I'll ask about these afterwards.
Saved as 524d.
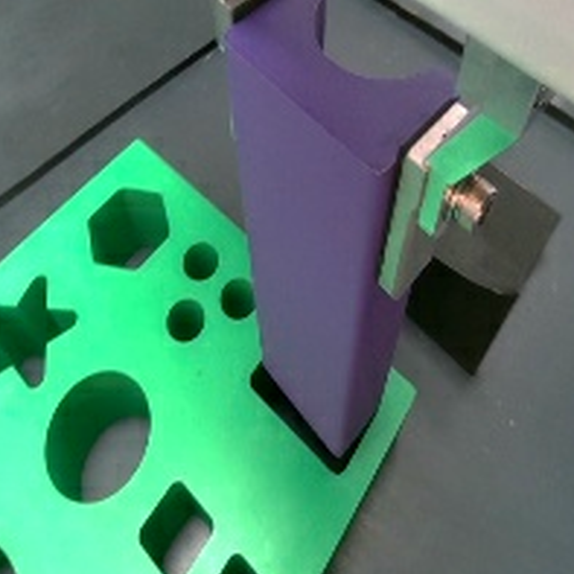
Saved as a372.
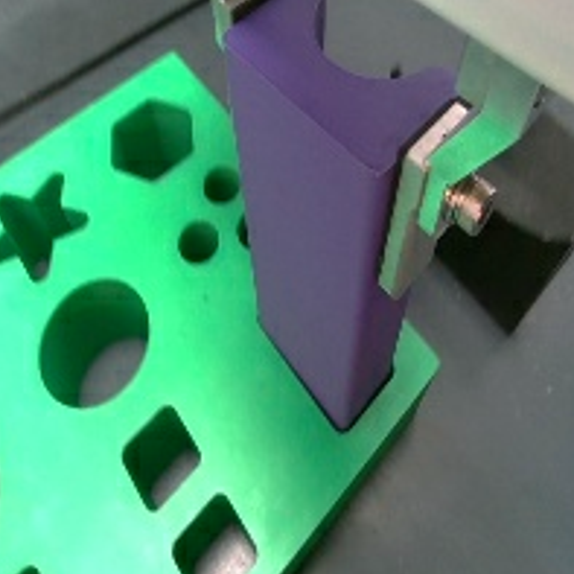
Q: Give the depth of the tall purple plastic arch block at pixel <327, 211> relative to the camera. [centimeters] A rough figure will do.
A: 13
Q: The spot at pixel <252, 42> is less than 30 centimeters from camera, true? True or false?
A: true
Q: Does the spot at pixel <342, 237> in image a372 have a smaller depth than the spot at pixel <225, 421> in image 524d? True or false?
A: true
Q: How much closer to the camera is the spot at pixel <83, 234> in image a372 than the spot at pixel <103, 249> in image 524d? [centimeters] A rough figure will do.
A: 7
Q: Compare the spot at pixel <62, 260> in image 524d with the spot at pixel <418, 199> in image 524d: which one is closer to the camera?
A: spot at pixel <418, 199> in image 524d
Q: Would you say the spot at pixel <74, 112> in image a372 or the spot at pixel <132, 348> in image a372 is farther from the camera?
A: spot at pixel <74, 112> in image a372
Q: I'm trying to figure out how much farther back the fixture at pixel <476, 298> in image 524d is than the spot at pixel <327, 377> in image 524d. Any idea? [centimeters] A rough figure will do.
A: 8
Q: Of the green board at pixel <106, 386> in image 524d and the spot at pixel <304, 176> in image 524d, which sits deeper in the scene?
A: green board at pixel <106, 386> in image 524d
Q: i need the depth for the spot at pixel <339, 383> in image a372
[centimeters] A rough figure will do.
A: 18
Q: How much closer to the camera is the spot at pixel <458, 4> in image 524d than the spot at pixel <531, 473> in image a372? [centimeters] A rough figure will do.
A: 17
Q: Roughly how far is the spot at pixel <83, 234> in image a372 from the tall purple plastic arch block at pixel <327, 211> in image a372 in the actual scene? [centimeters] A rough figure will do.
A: 17
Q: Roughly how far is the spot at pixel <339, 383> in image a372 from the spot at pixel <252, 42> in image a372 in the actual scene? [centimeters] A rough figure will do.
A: 10
